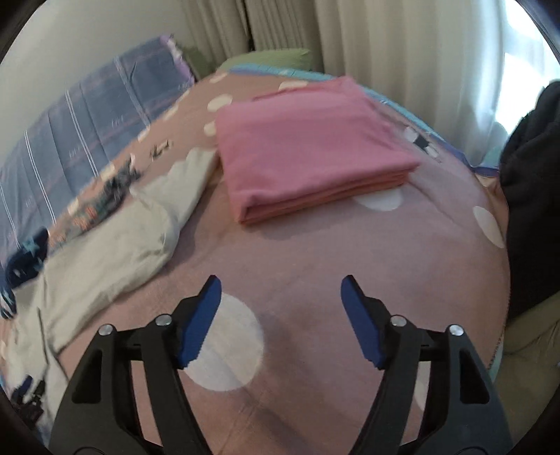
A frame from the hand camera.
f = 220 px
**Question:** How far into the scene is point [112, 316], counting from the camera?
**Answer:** 14.1 cm

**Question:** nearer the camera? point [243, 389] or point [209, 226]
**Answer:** point [243, 389]

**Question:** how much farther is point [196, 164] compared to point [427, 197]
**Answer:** 5.7 cm

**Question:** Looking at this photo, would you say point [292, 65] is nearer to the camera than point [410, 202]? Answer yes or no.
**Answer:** no

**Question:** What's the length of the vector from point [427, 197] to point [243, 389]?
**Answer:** 23.5 cm

